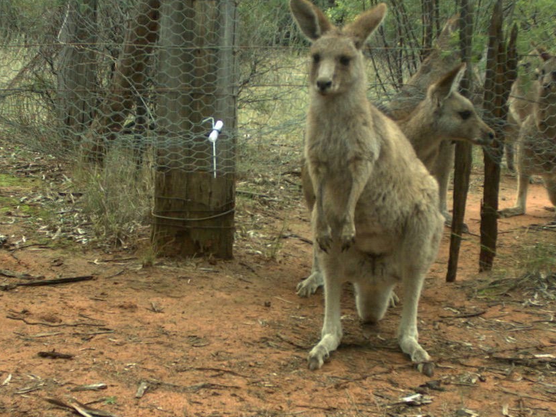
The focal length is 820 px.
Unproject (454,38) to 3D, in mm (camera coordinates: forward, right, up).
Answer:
(6902, 1476, 1425)

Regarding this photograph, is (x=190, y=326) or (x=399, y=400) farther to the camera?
(x=190, y=326)

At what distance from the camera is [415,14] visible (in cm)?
831

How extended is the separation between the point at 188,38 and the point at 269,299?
2.01m

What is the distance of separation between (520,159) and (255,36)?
3.16 meters

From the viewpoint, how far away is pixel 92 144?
25.8 feet

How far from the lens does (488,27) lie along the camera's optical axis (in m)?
7.03

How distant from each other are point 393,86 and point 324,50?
3.97m

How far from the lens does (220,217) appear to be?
20.9ft

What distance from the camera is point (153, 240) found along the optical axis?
6344 millimetres

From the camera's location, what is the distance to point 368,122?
4.77 metres

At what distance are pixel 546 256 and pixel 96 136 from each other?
12.7ft

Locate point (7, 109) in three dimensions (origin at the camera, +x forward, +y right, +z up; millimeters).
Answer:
(7134, -2366, 862)

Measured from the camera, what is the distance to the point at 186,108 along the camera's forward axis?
6.18 meters

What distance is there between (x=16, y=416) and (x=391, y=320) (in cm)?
288

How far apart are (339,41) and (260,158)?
4.06m

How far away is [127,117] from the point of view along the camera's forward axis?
27.0 ft

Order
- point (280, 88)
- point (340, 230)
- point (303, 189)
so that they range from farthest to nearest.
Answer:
point (280, 88) → point (303, 189) → point (340, 230)

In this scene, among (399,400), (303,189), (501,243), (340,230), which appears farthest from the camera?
(501,243)

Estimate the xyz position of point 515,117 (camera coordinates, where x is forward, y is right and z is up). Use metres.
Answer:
(9.34, 2.69, 1.03)

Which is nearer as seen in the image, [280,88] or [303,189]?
[303,189]

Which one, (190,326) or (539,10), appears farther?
(539,10)

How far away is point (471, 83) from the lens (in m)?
7.02
